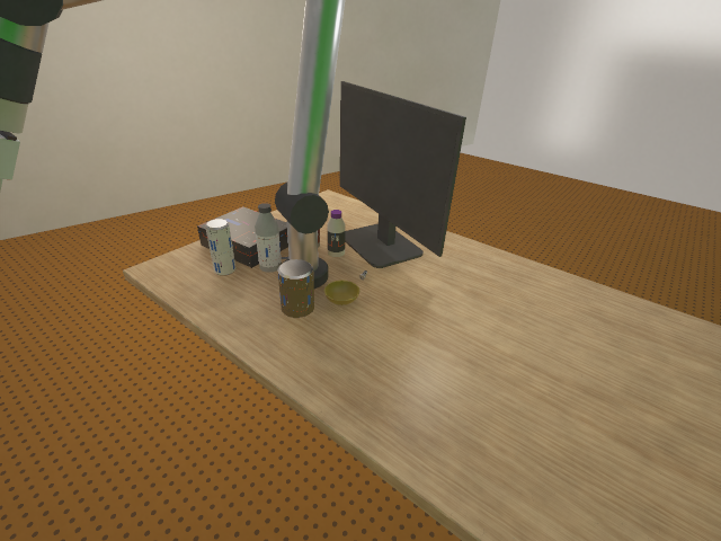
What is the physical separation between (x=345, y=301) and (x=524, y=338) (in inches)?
15.33

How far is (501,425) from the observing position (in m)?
0.647

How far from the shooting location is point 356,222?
126.7 centimetres

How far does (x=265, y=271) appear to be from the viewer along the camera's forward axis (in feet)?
3.289

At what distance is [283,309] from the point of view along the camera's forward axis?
33.57 inches

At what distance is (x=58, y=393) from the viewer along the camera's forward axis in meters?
1.789

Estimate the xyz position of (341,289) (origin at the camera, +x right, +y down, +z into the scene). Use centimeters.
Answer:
(-4.4, 4.4, 93.7)

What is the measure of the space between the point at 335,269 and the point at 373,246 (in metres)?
0.155

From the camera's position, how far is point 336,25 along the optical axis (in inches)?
27.65

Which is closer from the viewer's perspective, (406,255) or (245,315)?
(245,315)

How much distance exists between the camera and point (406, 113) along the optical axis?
890 millimetres

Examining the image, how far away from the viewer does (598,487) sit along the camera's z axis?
1.855ft

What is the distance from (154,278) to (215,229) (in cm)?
21.0

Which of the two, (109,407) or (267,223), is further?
(109,407)

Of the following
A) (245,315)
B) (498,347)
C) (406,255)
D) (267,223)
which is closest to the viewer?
(498,347)

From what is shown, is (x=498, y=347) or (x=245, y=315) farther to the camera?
(x=245, y=315)

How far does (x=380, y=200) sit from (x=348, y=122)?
0.251m

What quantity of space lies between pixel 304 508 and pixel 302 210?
1.146 m

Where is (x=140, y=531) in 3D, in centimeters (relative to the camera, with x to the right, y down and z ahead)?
(-74.8, 88.5, 133.2)

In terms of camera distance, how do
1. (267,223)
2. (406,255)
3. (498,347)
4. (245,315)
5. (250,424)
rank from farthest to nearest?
(250,424) > (406,255) > (267,223) > (245,315) > (498,347)

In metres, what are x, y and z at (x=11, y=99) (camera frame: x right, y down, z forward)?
(-0.481, -0.236, 0.541)

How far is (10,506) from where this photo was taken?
1381 mm

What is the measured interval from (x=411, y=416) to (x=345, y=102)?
0.862 meters
